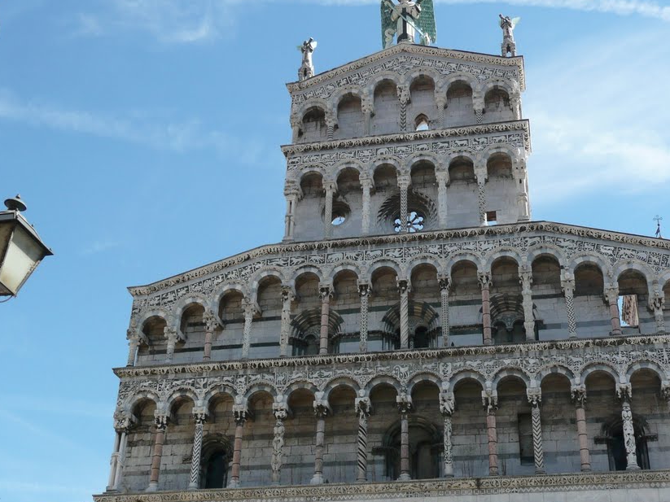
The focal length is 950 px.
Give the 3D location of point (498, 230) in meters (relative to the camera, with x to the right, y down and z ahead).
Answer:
(4.28, -0.53, 24.74)

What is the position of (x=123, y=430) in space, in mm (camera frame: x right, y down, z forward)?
(-5398, 4590, 24290)

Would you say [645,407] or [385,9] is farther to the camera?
[385,9]

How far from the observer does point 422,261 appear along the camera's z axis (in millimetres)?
24777

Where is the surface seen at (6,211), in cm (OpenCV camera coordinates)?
(-222, -26, 648)

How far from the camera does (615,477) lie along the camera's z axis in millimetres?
20862

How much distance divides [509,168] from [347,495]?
10504mm

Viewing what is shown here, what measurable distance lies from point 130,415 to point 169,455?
56.7 inches

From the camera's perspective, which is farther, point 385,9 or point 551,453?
point 385,9

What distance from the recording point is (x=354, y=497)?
21996 millimetres

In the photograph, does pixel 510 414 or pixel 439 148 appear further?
pixel 439 148

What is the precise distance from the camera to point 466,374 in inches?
898

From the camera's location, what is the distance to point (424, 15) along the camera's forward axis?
32196 mm

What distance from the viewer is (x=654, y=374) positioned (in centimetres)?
2213

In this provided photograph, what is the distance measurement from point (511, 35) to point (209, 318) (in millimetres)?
12952

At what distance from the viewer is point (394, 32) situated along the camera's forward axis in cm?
3151

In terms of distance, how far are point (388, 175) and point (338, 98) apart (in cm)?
333

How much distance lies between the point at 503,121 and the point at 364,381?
8.78 meters

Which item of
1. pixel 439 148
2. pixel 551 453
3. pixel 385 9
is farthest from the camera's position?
pixel 385 9

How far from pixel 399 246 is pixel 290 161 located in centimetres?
497

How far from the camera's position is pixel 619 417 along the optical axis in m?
22.4

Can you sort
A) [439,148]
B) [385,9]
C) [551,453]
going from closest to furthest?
[551,453], [439,148], [385,9]

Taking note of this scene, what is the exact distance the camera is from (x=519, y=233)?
2463cm
